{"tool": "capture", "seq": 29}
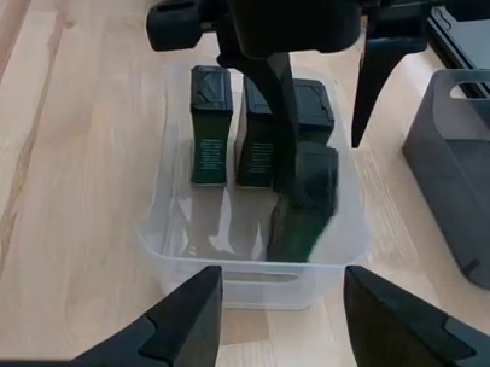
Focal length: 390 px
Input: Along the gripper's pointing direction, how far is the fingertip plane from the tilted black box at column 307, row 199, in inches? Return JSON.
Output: {"estimate_in": 5.1}
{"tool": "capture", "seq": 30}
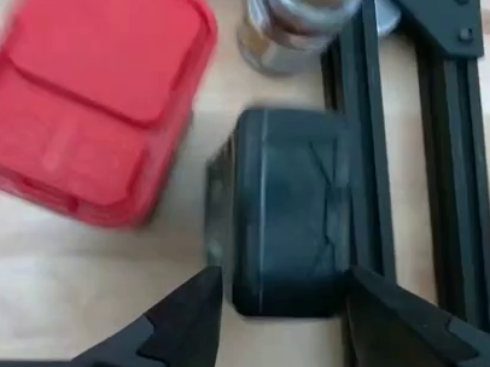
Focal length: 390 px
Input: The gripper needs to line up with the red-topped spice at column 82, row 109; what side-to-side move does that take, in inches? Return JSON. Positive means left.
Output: {"left_in": 1.9}
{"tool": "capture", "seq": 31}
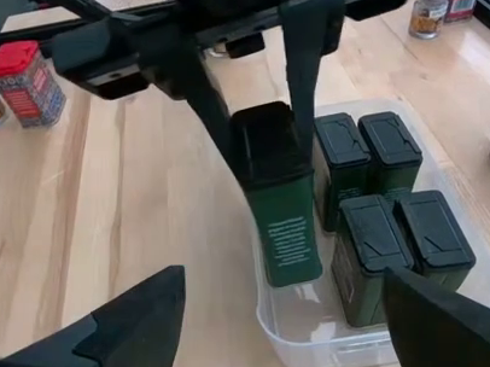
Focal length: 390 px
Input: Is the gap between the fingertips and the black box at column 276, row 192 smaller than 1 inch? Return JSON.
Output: {"estimate": false}
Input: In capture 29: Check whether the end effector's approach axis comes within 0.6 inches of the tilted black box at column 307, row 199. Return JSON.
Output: {"estimate": false}
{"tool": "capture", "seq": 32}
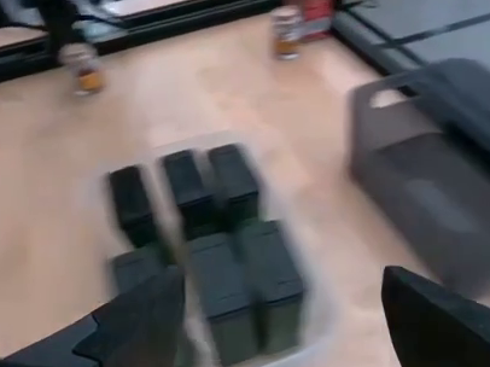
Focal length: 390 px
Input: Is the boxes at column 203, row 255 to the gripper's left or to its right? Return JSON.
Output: {"estimate": "left"}
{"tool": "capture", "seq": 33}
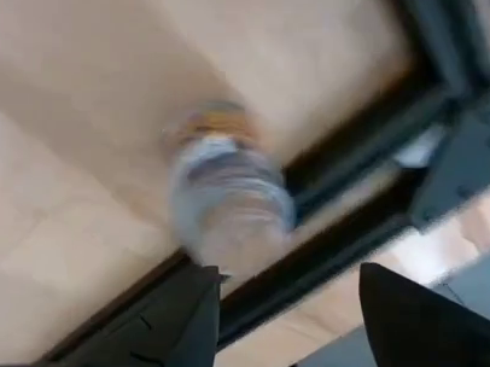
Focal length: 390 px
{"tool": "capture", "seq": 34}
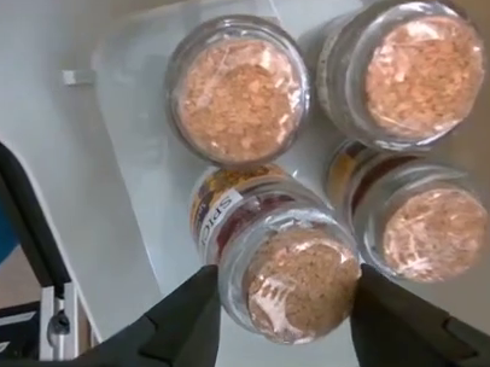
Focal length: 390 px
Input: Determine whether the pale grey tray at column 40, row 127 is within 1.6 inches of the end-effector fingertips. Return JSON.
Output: {"estimate": false}
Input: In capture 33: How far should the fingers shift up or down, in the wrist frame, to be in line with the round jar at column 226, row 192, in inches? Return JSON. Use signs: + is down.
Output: {"down_in": -0.5}
